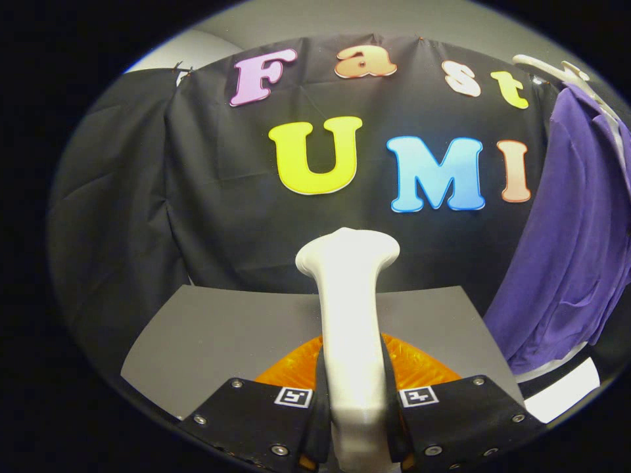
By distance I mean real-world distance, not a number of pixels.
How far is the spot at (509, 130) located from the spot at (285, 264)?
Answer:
42.5 inches
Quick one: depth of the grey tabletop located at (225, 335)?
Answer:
9.8 inches
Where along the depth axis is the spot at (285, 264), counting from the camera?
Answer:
29.2 inches
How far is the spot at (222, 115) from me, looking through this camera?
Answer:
23.0 inches
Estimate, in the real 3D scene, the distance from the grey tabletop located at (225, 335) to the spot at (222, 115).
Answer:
29.1 inches
